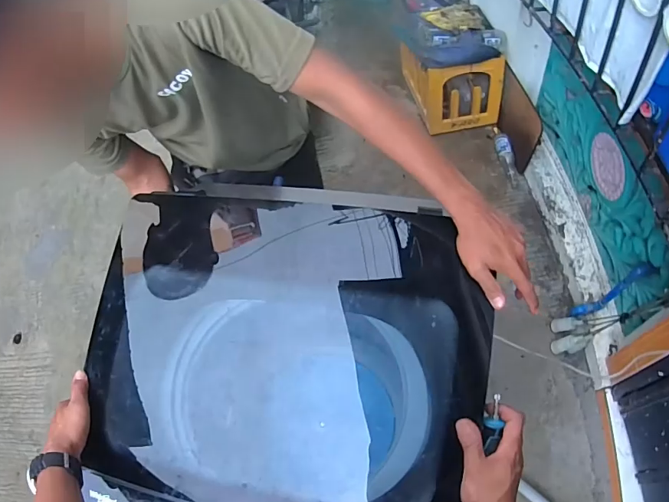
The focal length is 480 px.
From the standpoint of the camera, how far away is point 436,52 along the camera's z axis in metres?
1.426

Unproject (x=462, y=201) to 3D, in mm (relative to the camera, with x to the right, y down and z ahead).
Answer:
(152, -60, 547)

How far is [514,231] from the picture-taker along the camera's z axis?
0.549 meters

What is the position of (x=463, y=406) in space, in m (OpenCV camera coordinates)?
(0.152, 0.174, 0.510)

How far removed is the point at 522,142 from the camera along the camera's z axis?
5.192ft

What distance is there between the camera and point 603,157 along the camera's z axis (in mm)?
1253

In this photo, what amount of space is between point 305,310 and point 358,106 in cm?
25.5

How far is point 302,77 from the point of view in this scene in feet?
1.739

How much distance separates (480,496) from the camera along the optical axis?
44.6 centimetres

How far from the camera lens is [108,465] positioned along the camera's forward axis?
53.3 cm

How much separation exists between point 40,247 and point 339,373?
185.1cm

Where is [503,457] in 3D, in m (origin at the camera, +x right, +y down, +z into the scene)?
(0.192, 0.220, 0.461)

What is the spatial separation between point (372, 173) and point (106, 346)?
1.310 meters

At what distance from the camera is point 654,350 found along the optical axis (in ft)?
3.189

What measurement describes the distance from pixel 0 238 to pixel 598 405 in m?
2.569

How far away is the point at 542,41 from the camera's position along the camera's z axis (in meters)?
1.439

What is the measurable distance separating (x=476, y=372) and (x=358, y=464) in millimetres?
173

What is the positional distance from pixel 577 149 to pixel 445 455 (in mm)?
1274
